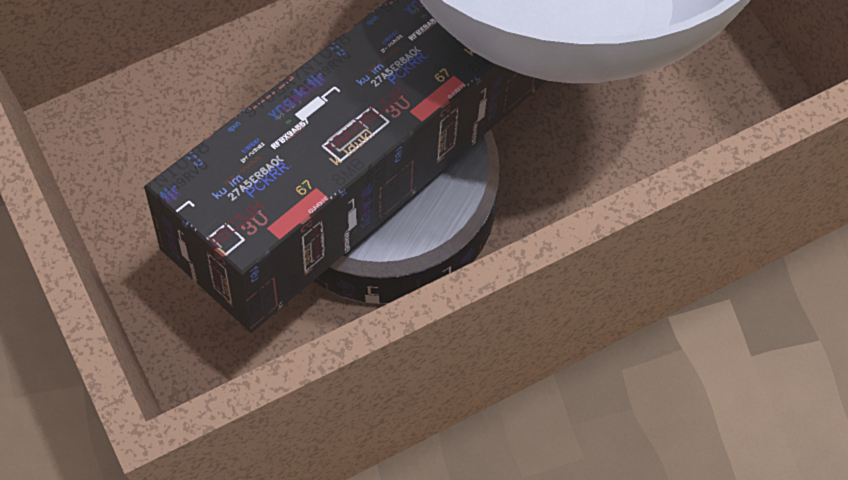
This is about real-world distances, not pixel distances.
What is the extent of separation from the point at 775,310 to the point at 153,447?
0.25m

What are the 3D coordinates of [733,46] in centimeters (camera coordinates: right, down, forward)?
(12.4, -7.8, 54.9)

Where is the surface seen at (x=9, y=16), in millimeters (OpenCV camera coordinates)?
(-147, -79, 485)

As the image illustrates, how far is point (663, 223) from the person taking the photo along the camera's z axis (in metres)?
0.41

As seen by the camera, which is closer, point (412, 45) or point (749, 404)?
point (412, 45)

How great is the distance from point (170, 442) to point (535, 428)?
16.5 cm

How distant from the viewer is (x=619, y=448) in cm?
48.7

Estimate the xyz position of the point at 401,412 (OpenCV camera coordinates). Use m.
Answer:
(-0.007, 0.056, 0.442)

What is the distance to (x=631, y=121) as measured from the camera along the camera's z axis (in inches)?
21.08

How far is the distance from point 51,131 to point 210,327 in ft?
0.35

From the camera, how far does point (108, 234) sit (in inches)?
20.34

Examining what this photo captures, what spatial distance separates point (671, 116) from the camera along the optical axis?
21.11 inches

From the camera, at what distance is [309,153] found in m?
0.43

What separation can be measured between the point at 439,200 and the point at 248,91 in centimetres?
10.5

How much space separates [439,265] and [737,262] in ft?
0.35

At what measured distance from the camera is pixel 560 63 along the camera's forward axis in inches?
15.86

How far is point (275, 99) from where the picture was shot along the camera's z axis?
44.6cm

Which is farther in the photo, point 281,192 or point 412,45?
point 412,45

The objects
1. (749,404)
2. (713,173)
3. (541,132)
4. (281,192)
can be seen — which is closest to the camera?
(713,173)

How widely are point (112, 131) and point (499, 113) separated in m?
0.16

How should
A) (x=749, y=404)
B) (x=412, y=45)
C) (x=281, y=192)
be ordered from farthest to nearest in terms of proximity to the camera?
(x=749, y=404), (x=412, y=45), (x=281, y=192)

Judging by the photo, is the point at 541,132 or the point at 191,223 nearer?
the point at 191,223

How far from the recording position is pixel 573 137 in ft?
1.75
